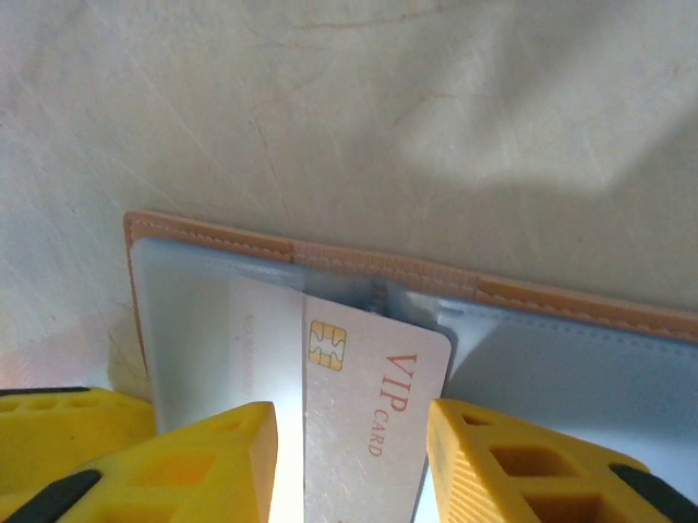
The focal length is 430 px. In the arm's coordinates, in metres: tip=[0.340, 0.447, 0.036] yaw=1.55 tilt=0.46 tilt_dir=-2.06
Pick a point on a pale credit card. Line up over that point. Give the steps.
Pale credit card: at (374, 367)
Where the gripper would land: (365, 404)
Error right in the picture ~ 0.002 m
Error up in the picture ~ 0.010 m
Picture right, in the arm's axes = (cos(yaw), sin(yaw)) = (cos(1.55), sin(1.55)) = (0.021, 1.000)
Picture up, in the arm's axes = (-sin(yaw), cos(yaw)) = (-1.000, 0.021)
Move = error right * picture right + error up * picture up = 0.002 * (0.021, 1.000) + 0.010 * (-1.000, 0.021) = (-0.010, 0.002) m
Goal = tip + move = (0.340, 0.447) + (-0.010, 0.002) = (0.330, 0.449) m
Distance to move = sqrt((-0.010)**2 + 0.002**2) = 0.010 m
Lined up to begin with (within 0.02 m)? 0.010 < 0.02, so yes
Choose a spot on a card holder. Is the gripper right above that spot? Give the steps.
Card holder: at (612, 381)
Where the gripper would land: (365, 404)
Error right in the picture ~ 0.049 m
Error up in the picture ~ 0.014 m
Picture right, in the arm's axes = (cos(yaw), sin(yaw)) = (cos(1.55), sin(1.55)) = (0.021, 1.000)
Picture up, in the arm's axes = (-sin(yaw), cos(yaw)) = (-1.000, 0.021)
Move = error right * picture right + error up * picture up = 0.049 * (0.021, 1.000) + 0.014 * (-1.000, 0.021) = (-0.013, 0.049) m
Goal = tip + move = (0.340, 0.447) + (-0.013, 0.049) = (0.327, 0.496) m
Distance to move = sqrt((-0.013)**2 + 0.049**2) = 0.051 m
Lined up (within 0.02 m)? 0.051 >= 0.02, so no
